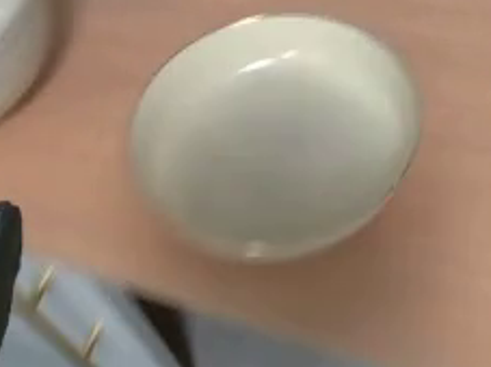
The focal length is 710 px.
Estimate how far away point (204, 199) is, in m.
0.349
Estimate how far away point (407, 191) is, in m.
0.338
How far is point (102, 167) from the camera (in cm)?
36.9
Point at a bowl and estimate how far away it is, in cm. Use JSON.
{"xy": [277, 111], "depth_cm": 37.4}
